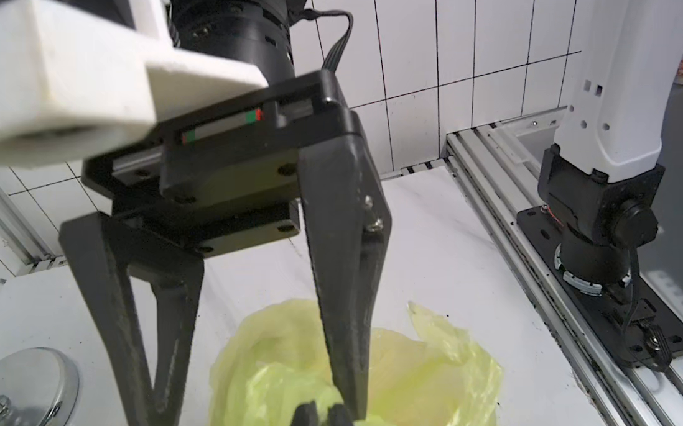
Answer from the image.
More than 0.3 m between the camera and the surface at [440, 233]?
yep
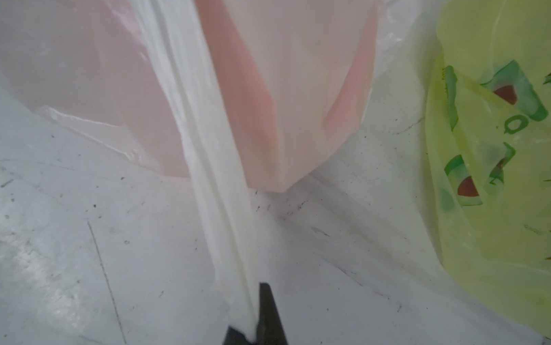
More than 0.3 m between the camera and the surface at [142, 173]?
nope
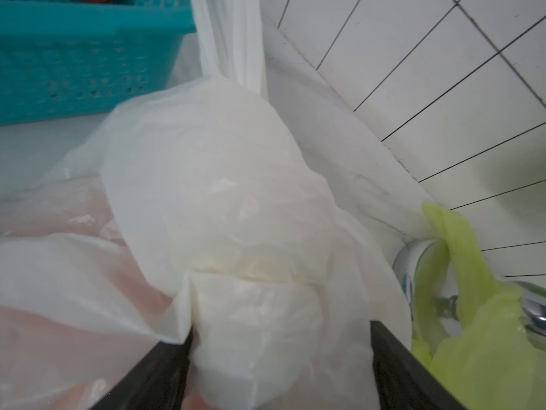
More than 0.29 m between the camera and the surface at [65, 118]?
nope
